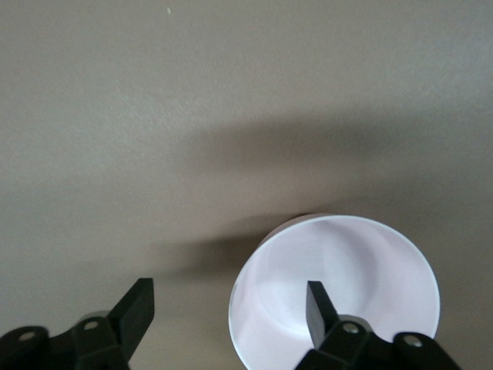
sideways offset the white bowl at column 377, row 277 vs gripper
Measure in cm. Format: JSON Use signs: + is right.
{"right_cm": 9.8}
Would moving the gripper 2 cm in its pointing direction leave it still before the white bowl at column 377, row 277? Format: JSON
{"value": true}
